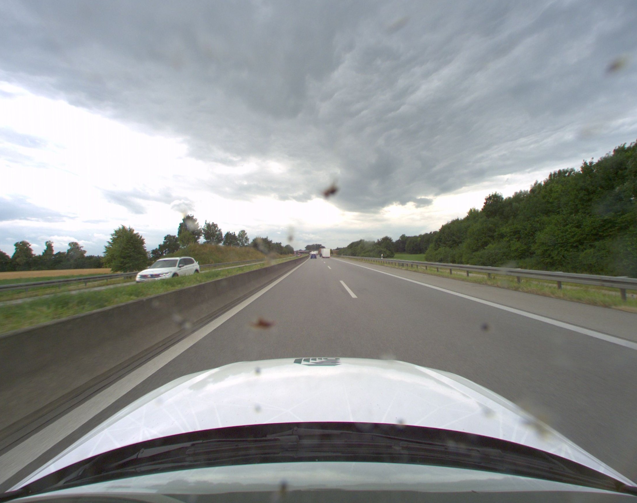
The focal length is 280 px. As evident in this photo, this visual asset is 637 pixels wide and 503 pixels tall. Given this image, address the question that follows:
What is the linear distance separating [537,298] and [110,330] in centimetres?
1079

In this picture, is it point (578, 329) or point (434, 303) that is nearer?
point (578, 329)

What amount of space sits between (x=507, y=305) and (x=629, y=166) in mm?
40444

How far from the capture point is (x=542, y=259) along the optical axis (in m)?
38.8

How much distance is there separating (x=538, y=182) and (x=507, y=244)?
22.8m

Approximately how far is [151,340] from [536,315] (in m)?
7.98

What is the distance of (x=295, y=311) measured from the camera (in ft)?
24.4

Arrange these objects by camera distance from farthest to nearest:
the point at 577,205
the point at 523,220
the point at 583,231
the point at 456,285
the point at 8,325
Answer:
the point at 523,220, the point at 577,205, the point at 583,231, the point at 456,285, the point at 8,325

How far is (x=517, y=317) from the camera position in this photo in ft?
21.1

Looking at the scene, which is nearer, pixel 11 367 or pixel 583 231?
pixel 11 367

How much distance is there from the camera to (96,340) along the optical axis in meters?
3.63

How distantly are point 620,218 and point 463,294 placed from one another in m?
36.7

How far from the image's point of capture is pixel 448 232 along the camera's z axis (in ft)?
256

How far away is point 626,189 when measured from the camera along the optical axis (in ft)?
106

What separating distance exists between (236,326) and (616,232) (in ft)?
145

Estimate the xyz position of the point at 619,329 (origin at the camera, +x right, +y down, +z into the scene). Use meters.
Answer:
(5.60, 1.44, 5.37)

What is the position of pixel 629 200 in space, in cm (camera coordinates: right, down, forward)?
(3675, -600, 3409)

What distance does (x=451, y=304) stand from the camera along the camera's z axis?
8032 millimetres

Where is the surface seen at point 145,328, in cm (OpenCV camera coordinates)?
(-290, 126, 463)

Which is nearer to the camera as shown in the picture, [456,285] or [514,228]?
[456,285]

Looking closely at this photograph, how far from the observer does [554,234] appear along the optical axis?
37145 millimetres

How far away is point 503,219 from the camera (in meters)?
62.9

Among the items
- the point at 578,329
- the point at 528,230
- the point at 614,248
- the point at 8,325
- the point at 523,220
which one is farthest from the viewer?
the point at 523,220
